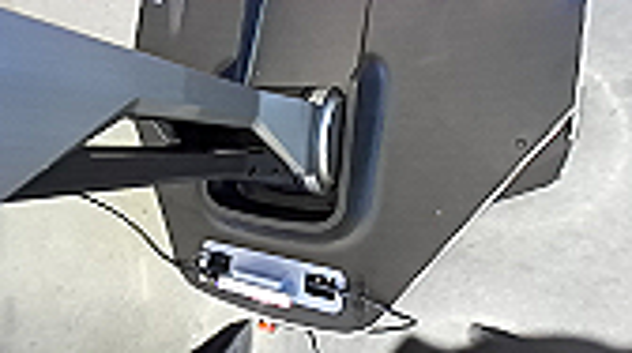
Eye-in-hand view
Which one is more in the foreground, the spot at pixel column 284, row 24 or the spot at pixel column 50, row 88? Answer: spot at pixel column 50, row 88
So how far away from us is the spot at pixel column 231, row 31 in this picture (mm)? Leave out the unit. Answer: 505
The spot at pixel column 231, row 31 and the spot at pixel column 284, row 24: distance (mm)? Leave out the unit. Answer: 79
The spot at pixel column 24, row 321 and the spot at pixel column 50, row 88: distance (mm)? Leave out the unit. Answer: 1684
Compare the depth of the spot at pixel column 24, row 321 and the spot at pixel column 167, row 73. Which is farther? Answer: spot at pixel column 24, row 321
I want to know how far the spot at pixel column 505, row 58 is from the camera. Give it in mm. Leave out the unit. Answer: 361
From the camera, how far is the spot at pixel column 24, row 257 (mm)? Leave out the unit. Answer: 1321
